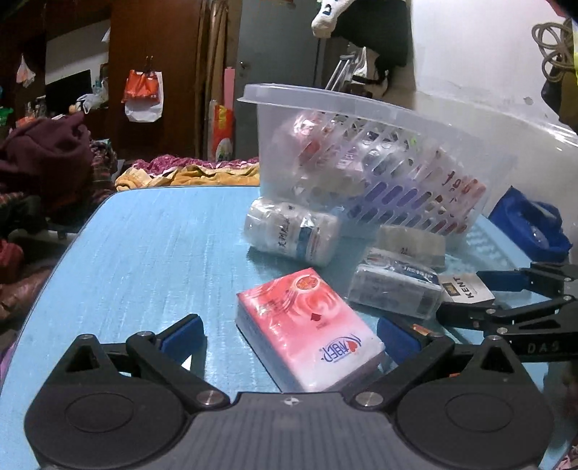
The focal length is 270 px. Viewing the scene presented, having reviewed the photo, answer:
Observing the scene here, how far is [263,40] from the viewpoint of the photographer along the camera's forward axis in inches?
71.21

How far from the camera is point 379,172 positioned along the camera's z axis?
0.213m

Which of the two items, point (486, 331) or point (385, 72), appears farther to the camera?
point (385, 72)

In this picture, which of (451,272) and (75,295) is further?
(451,272)

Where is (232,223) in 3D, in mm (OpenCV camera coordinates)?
(-54, -33, 251)

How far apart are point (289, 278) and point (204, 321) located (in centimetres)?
6.0

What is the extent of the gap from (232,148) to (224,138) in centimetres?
15.3

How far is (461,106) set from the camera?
2.379ft

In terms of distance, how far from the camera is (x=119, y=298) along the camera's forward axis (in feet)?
0.525

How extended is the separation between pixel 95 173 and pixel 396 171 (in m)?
0.854

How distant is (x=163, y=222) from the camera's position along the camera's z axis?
0.791 feet

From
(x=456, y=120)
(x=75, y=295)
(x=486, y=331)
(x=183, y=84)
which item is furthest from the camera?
(x=183, y=84)

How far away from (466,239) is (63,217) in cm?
92.6

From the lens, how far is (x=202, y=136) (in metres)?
2.104

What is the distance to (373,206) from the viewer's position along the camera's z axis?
235 millimetres

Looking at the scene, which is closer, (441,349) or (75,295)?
(441,349)

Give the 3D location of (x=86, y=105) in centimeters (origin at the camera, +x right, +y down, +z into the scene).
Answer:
(-174.6, -130.8, 152.7)

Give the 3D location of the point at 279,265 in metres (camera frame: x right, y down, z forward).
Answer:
(-0.008, 0.006, 0.210)

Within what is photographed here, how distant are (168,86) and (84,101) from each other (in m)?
0.833

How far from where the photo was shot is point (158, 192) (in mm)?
292

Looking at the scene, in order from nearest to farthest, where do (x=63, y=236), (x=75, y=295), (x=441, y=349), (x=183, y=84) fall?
(x=441, y=349) < (x=75, y=295) < (x=63, y=236) < (x=183, y=84)

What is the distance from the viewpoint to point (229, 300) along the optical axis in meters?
0.175

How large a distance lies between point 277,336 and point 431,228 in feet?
0.686
